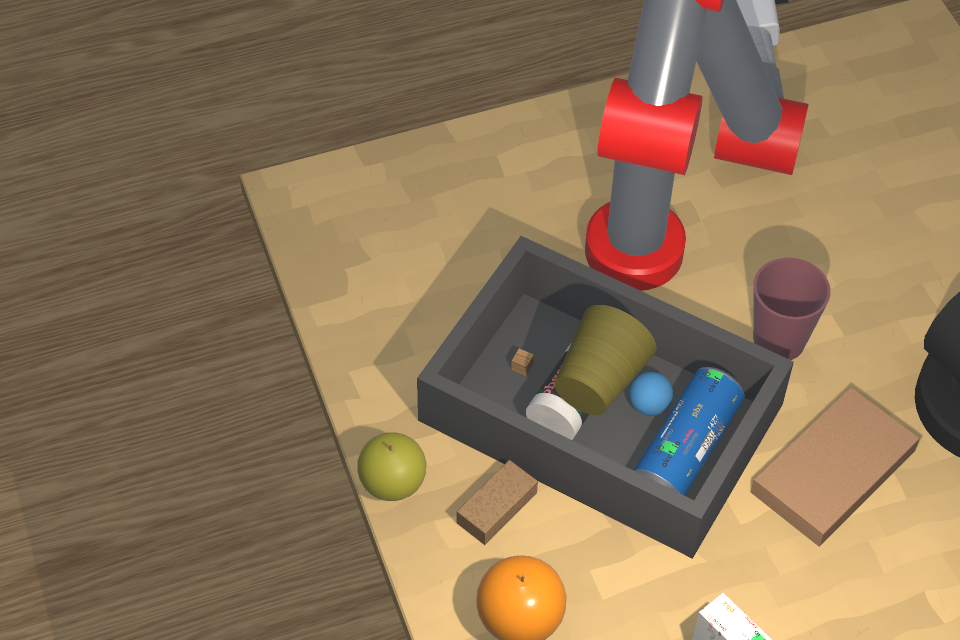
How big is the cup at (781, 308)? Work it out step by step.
Physical size ≈ 9.4 cm
Endpoints: (763, 346), (805, 261)
Size in the image = sqrt((805 - 763)^2 + (346 - 261)^2) = 95 px
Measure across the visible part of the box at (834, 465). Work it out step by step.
Physical size ≈ 8.8 cm
Endpoints: (802, 433), (867, 498)
Size in the image = sqrt((867 - 802)^2 + (498 - 433)^2) = 92 px
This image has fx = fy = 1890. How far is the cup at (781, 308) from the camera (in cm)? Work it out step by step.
Distance from the camera = focal length * physical size / size in the image = 1890 * 9.4 / 95 = 187.0 cm
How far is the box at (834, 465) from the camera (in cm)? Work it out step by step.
Distance from the camera = focal length * physical size / size in the image = 1890 * 8.8 / 92 = 180.8 cm
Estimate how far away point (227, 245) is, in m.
3.129
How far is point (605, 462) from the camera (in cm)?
173.4
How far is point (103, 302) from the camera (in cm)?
305.7
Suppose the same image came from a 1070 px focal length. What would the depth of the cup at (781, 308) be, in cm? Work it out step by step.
Distance from the camera = focal length * physical size / size in the image = 1070 * 9.4 / 95 = 105.9 cm
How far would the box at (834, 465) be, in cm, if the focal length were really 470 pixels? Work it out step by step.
Distance from the camera = focal length * physical size / size in the image = 470 * 8.8 / 92 = 45.0 cm
